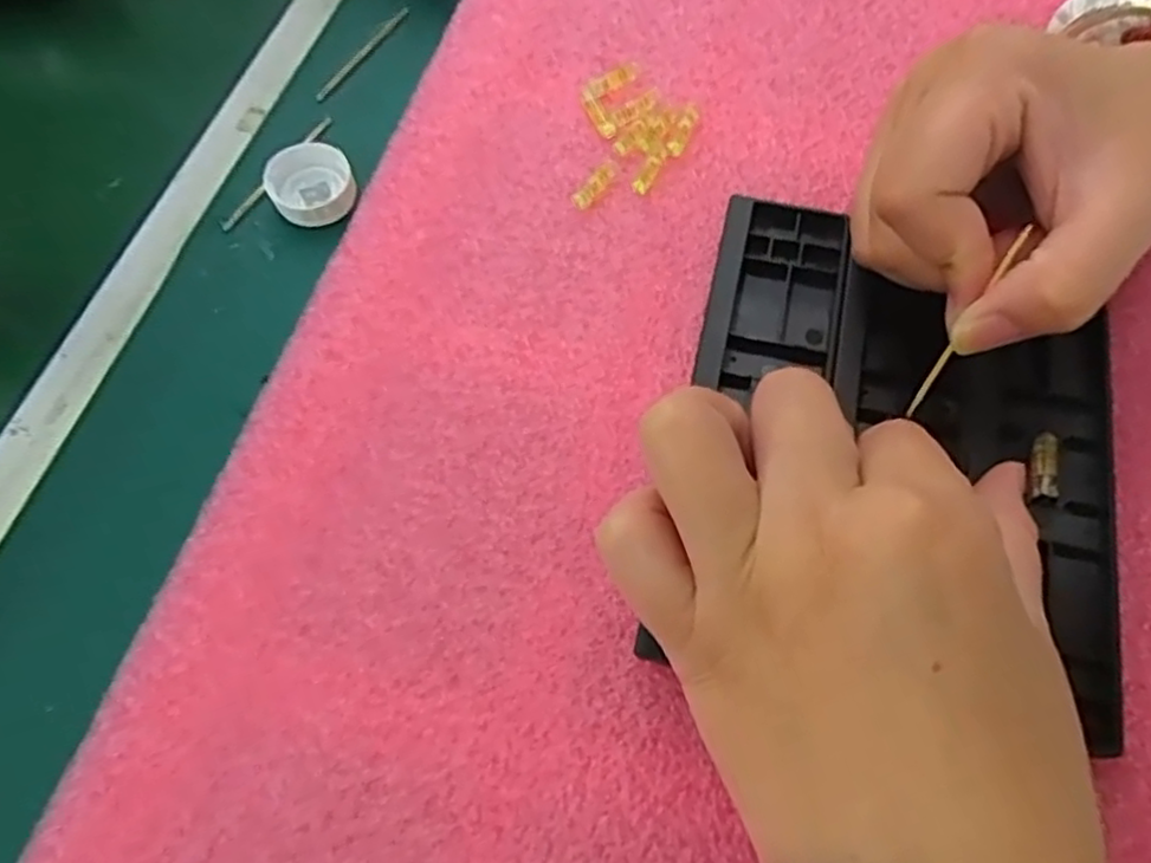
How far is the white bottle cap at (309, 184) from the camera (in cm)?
30.3
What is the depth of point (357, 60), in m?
0.334
